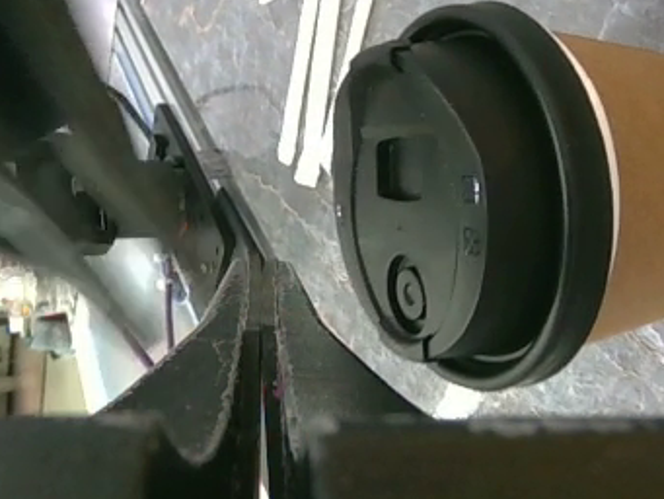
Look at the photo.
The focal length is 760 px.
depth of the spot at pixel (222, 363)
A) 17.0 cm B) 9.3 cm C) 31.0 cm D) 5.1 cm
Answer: B
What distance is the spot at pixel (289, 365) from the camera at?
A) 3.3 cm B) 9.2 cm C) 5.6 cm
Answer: B
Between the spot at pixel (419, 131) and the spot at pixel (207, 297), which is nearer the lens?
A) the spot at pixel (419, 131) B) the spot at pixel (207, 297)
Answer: A
